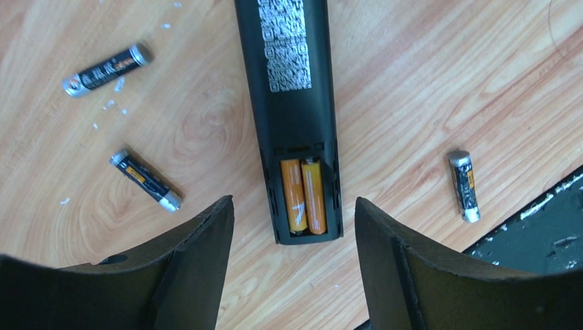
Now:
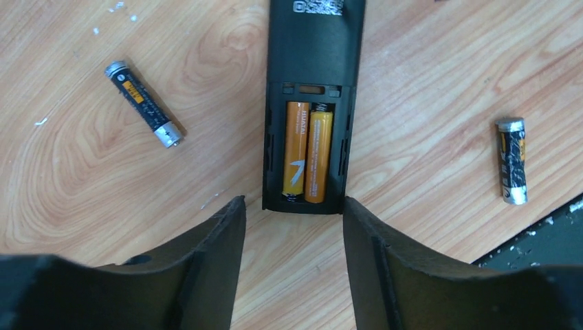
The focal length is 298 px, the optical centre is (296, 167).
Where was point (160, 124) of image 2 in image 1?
[162, 196]
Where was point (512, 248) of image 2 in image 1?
[474, 252]
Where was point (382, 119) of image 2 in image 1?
[348, 165]
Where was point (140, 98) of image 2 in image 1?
[142, 179]
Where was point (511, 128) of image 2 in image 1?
[458, 163]
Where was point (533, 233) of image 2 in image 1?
[490, 239]
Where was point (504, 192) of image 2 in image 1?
[461, 211]
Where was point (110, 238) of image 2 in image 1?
hidden
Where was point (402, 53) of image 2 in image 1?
[358, 110]
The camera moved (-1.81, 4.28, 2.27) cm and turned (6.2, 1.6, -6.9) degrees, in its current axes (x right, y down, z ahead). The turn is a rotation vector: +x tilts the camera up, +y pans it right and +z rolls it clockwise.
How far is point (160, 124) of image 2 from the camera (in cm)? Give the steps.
Same point in image 1: (162, 196)
Lens distortion: small
With the camera's turn undone = (162, 196) rotated by (-6.2, -1.6, 6.9) degrees = (145, 212)
Disparity in y = 212 - 124 = 88 px
Pixels from centre = 212 - 167 = 45 px
Depth = (focal length * move down - pixels from centre * move ahead) / disparity = (298 * 4.28 - 45 * 2.27) / 88 = (1275.44 - 102.15) / 88 = 1173.29 / 88 = 13.3 cm
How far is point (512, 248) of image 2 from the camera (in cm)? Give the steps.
Same point in image 1: (474, 252)
Lens distortion: small
With the camera's turn undone = (474, 252) rotated by (-6.2, -1.6, 6.9) degrees = (456, 308)
Disparity in y = 308 - 248 = 60 px
Pixels from centre = 308 - 167 = 141 px
Depth = (focal length * move down - pixels from centre * move ahead) / disparity = (298 * 4.28 - 141 * 2.27) / 60 = (1275.44 - 320.07) / 60 = 955.37 / 60 = 15.9 cm
